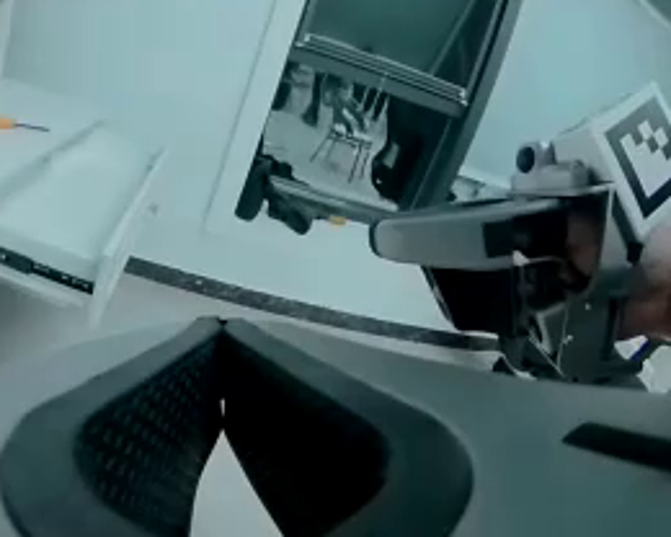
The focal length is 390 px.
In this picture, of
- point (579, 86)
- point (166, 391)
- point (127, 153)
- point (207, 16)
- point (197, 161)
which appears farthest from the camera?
point (579, 86)

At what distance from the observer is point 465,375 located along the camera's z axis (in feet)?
0.281

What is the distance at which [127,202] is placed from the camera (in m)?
0.781

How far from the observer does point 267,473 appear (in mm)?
105

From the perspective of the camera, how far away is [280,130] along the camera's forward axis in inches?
65.00

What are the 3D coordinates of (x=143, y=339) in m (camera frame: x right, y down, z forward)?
(-0.048, 0.021, 0.096)

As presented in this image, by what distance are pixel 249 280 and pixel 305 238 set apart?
0.938 ft

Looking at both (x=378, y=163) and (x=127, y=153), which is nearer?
(x=127, y=153)

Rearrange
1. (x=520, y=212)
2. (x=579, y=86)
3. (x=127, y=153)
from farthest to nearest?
(x=579, y=86)
(x=127, y=153)
(x=520, y=212)

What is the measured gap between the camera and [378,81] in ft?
5.002

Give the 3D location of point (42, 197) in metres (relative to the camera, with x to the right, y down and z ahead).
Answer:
(-0.580, -0.108, 0.636)

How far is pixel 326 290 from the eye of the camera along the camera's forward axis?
1717 millimetres

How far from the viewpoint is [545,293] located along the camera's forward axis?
0.259m

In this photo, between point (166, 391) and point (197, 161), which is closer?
point (166, 391)

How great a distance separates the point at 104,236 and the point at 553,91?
210.6cm

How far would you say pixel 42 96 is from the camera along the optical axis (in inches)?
29.43

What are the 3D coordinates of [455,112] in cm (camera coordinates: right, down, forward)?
(56.8, -66.3, 170.1)

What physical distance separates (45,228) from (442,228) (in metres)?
0.671

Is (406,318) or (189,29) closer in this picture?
(189,29)

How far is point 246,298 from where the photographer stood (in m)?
1.647

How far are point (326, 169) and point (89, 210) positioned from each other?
1296mm

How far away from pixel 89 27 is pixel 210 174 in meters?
0.689

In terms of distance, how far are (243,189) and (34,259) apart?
0.992m
